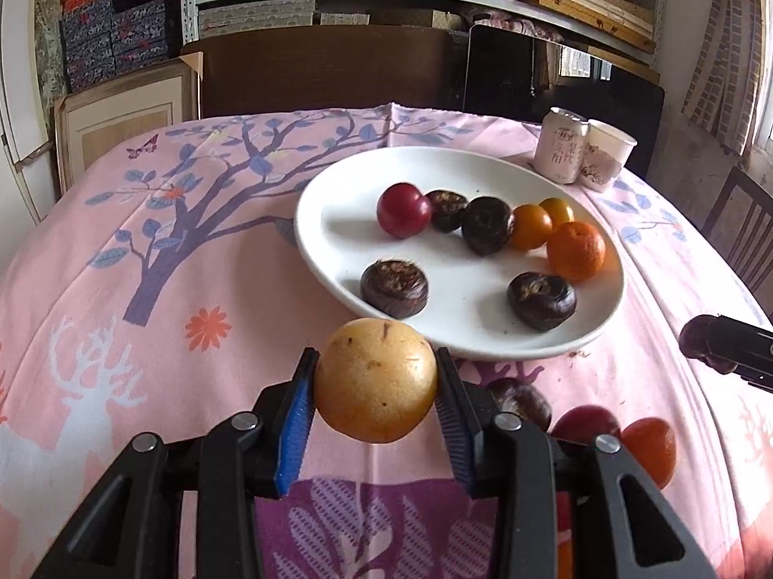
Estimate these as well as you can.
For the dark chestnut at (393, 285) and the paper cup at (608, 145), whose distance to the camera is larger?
Probably the paper cup.

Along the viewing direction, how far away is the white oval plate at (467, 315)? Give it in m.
I'd say 0.21 m.

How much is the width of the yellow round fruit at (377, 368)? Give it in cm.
That'd be about 4 cm.

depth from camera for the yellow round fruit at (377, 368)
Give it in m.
0.10 m from the camera.

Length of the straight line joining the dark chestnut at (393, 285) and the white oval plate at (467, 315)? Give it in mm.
They're about 54 mm apart.

